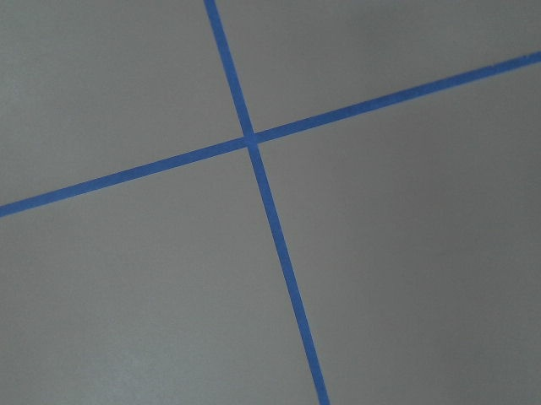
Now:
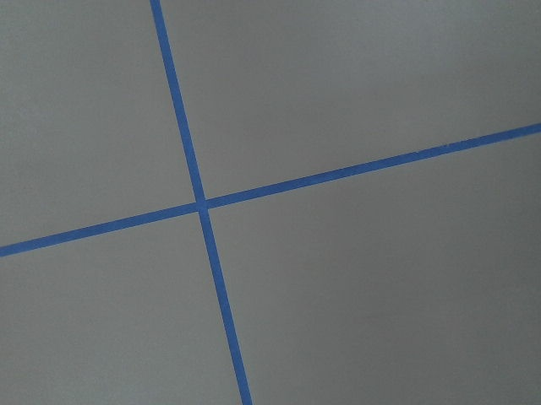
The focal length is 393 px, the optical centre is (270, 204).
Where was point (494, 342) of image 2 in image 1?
out of view
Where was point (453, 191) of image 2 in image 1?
out of view
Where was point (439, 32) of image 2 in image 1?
out of view
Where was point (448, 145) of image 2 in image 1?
out of view
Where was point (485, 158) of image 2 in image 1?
out of view
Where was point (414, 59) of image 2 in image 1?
out of view
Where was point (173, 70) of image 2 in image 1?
out of view
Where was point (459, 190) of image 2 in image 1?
out of view
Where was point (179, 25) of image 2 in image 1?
out of view
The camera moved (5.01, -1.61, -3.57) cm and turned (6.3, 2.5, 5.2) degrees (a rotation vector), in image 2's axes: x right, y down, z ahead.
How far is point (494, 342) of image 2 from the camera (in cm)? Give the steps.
Match in image 1: out of view, so can't triangulate
Depth ≈ 41.6 cm
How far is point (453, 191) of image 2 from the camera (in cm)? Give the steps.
Match in image 1: out of view, so can't triangulate
Depth ≈ 41.8 cm
